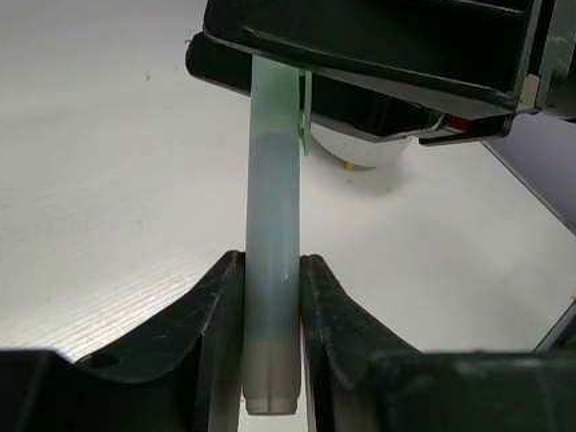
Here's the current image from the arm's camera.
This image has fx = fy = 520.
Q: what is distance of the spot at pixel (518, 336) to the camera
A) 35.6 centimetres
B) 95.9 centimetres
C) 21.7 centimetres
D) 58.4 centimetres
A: D
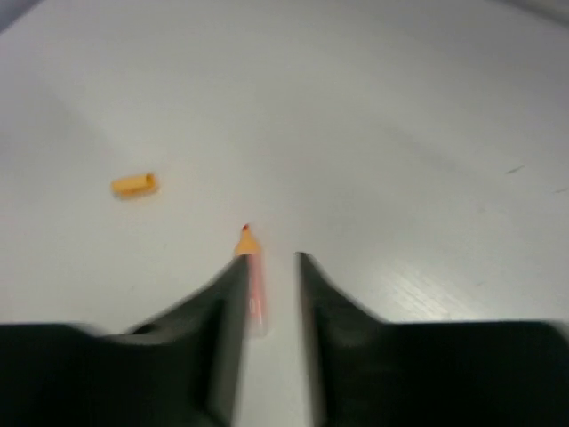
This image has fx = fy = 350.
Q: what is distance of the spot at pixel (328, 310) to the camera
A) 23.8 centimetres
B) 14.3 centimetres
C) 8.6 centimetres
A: C
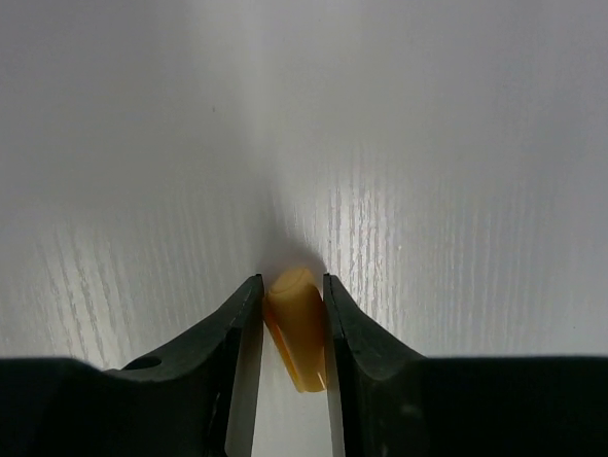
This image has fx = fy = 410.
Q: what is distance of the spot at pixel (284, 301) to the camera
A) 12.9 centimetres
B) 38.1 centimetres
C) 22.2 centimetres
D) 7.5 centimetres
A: A
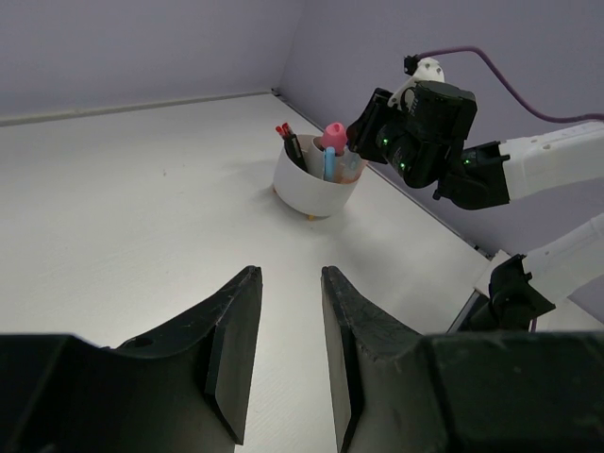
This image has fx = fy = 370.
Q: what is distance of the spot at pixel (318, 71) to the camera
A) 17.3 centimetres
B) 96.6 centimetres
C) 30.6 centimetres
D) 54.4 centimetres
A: B
